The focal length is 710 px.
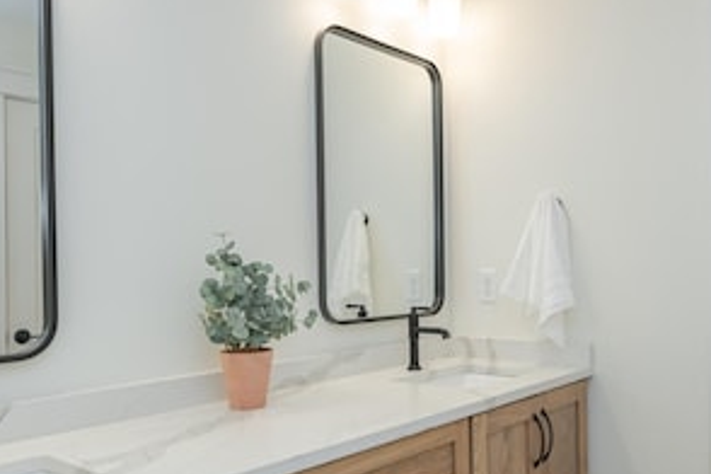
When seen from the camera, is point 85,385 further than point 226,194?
No

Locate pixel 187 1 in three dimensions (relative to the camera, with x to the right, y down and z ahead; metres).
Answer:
(-0.42, -0.59, 1.84)

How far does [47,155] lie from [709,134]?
1731 millimetres

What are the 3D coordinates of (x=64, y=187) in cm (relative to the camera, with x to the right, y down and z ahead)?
(-63, -10, 158)

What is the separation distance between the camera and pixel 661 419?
6.82 feet

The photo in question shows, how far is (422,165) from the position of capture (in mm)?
2525

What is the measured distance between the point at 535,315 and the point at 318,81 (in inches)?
41.6

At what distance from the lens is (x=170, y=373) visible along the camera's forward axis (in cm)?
174

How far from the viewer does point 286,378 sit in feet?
6.53

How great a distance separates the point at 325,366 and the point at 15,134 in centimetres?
104

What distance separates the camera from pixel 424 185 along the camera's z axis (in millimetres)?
2526

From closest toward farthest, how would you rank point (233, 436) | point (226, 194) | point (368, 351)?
point (233, 436) < point (226, 194) < point (368, 351)

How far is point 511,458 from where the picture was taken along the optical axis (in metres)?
1.85

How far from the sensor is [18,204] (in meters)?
1.50

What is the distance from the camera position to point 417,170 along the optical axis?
2.50 metres

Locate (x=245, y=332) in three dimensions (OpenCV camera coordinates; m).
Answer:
(-0.25, 0.23, 1.67)

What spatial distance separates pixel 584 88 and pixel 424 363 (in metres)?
1.06

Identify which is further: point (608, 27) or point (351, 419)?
point (608, 27)

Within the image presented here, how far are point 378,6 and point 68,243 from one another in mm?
1321

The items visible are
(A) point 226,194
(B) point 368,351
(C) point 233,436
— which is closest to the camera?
(C) point 233,436

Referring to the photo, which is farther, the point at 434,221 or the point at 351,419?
the point at 434,221

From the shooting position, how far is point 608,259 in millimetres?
2198

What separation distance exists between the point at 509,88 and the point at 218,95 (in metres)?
1.07
